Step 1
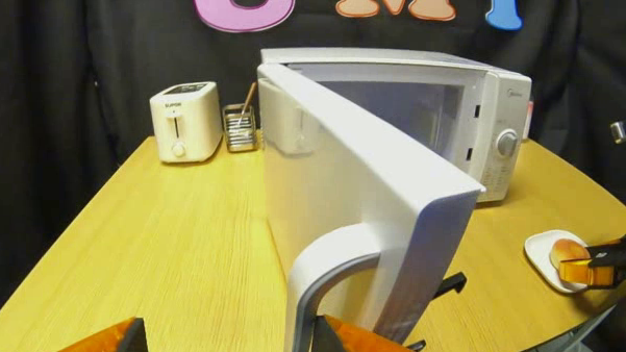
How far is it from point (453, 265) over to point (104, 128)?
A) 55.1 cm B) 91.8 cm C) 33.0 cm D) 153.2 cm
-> B) 91.8 cm
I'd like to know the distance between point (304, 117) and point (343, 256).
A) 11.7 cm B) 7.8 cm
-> A) 11.7 cm
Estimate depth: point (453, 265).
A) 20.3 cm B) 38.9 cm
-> B) 38.9 cm
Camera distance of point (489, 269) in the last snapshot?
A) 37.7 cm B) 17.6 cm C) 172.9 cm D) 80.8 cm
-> A) 37.7 cm
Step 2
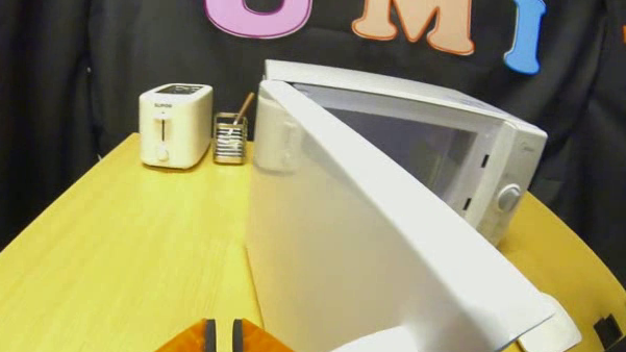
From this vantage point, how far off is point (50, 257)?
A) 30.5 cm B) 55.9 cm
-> A) 30.5 cm
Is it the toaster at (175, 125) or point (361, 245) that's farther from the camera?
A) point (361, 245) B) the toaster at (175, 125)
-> B) the toaster at (175, 125)
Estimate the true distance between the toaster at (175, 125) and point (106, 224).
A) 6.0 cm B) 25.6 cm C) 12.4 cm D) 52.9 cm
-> B) 25.6 cm
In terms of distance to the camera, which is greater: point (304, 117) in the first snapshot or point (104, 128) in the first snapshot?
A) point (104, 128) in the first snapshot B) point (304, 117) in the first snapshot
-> A) point (104, 128) in the first snapshot
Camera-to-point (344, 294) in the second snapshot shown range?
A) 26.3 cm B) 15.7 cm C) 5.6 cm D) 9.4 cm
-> B) 15.7 cm
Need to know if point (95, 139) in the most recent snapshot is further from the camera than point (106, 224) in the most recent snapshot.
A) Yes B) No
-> A) Yes
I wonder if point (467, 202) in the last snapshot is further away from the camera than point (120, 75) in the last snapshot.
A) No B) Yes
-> A) No
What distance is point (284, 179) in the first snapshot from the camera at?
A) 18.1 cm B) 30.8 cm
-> B) 30.8 cm
